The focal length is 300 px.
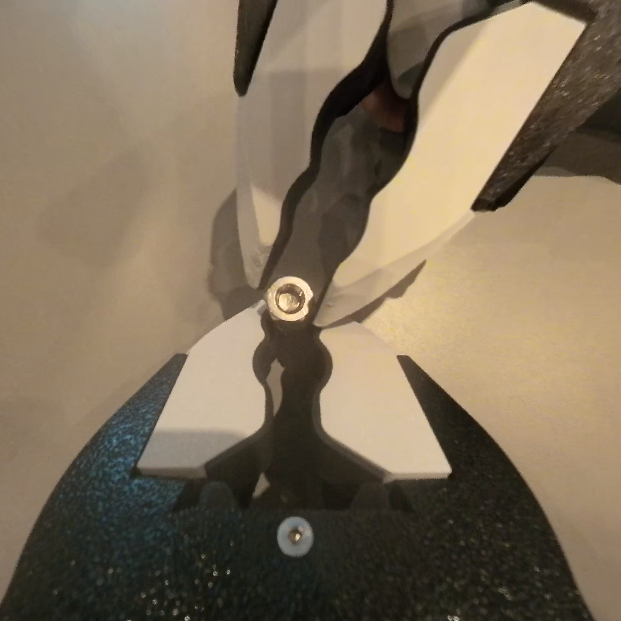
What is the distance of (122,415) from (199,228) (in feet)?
0.370

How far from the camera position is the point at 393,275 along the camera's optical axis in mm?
95

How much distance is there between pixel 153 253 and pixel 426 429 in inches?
5.82

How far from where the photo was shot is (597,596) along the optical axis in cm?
12.4

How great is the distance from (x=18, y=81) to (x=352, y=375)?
0.259m

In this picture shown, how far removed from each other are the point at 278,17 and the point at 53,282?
0.496 ft

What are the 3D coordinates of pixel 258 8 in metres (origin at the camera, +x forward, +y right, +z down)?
(0.081, -0.014, -0.076)

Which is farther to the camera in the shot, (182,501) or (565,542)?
(565,542)

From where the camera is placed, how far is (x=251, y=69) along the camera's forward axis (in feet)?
0.279

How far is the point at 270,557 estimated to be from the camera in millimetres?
45

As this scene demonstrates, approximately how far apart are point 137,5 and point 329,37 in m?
0.207

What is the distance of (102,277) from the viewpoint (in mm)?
149

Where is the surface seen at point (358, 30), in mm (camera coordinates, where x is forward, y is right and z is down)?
(80, 11, -68)

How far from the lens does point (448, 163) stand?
8.2 cm

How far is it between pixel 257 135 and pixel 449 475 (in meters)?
0.098

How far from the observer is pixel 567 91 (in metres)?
0.076

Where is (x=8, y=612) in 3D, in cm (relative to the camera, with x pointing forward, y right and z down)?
(3.9, -4.4, 4.5)

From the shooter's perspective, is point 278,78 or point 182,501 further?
point 278,78

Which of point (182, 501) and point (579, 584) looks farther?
point (579, 584)

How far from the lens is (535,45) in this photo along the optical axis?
75 mm

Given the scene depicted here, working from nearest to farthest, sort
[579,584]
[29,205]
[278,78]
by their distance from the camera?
[278,78] < [579,584] < [29,205]

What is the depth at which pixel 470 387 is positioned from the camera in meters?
0.145

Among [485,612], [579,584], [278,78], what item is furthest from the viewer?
[579,584]
